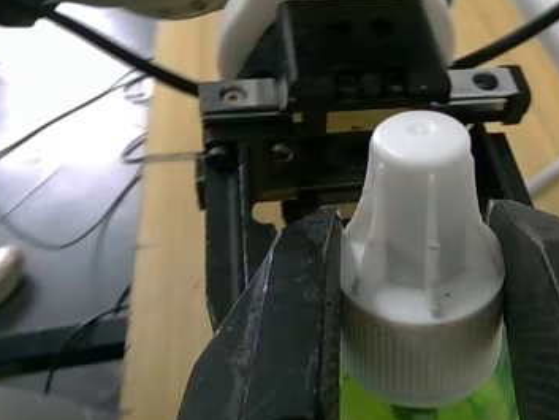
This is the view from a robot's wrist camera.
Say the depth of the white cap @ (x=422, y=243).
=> 3.3 in
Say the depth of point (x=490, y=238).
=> 3.5 in
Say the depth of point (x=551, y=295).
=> 2.7 in
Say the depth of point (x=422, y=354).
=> 3.5 in
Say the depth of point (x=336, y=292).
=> 3.3 in
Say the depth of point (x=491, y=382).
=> 3.9 in
